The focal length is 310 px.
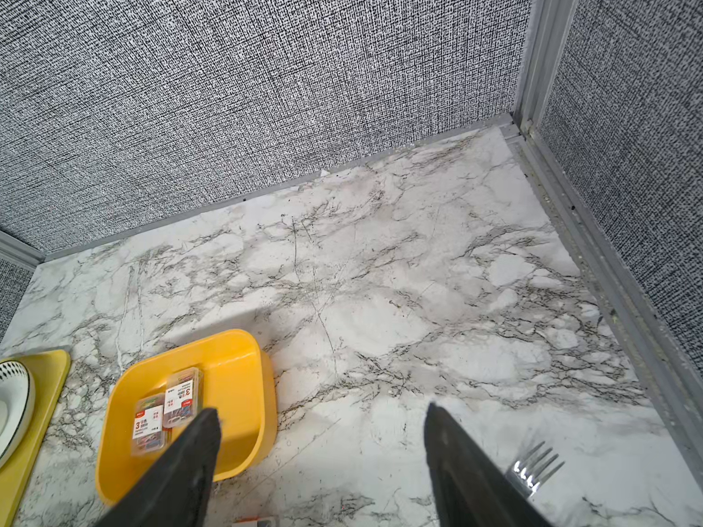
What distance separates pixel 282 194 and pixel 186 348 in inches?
12.99

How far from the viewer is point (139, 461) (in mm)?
421

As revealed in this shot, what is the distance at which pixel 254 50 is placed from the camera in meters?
0.46

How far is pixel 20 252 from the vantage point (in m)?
0.68

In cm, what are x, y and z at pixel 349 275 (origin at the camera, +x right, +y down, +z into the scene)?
(-0.6, 1.8, 50.0)

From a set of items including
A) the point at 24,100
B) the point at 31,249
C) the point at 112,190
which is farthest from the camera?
the point at 31,249

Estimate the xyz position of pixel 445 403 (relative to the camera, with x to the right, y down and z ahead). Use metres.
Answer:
(0.111, 0.157, 0.391)

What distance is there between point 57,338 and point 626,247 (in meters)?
1.00

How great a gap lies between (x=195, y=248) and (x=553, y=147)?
694 millimetres

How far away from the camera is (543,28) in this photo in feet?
1.55

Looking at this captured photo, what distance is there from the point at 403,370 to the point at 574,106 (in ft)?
1.45

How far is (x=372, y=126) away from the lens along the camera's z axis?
0.59 m

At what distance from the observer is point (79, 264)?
2.212 feet

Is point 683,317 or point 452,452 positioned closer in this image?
point 452,452

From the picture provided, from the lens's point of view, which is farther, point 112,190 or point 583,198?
point 112,190

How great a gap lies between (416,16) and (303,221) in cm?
34.8

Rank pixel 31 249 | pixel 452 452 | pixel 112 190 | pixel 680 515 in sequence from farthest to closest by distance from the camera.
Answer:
pixel 31 249, pixel 112 190, pixel 680 515, pixel 452 452

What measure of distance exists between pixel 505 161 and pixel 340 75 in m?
0.31

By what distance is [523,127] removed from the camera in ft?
1.94

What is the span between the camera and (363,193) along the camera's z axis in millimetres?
575

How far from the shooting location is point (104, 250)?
676 mm

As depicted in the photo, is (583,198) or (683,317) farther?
(583,198)

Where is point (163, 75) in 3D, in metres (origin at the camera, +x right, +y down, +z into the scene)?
(-0.305, -0.284, 0.460)
